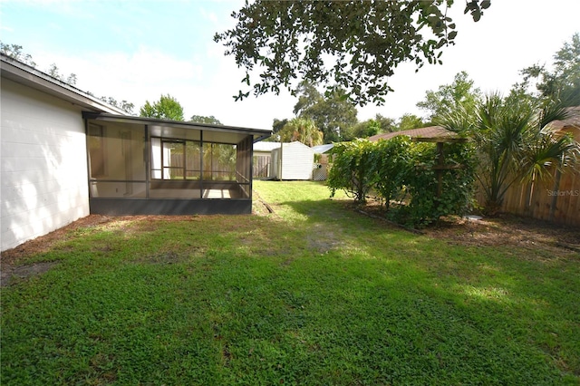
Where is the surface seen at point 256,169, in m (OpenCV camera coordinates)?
(-2.58, -1.80, 20.89)

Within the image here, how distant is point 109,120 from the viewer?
253 inches

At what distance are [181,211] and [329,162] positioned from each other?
40.5ft

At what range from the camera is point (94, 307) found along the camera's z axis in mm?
2645

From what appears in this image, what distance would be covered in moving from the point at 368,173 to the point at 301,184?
347 inches

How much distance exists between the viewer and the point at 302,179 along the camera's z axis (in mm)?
19203

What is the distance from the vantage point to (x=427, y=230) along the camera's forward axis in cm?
595

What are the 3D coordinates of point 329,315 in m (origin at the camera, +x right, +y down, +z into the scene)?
(0.39, 1.21, 2.64)

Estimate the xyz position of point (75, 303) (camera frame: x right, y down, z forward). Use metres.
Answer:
(-2.16, 1.12, 2.69)

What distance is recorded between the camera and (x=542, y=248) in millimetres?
4797

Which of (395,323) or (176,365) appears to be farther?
(395,323)

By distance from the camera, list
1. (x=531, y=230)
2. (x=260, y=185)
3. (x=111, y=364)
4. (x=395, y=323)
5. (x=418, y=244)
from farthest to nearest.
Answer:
(x=260, y=185)
(x=531, y=230)
(x=418, y=244)
(x=395, y=323)
(x=111, y=364)

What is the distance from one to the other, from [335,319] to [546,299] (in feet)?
8.21

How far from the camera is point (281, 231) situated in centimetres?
580

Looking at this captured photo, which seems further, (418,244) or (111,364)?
(418,244)

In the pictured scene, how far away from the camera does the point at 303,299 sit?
2945mm

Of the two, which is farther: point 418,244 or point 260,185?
point 260,185

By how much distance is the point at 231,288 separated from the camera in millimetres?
3148

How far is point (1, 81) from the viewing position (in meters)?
3.80

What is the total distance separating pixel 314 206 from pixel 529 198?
5.87 meters

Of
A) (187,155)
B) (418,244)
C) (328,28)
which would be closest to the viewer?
(328,28)

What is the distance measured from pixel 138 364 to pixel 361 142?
8.14 metres

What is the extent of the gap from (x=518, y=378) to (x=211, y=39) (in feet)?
14.8
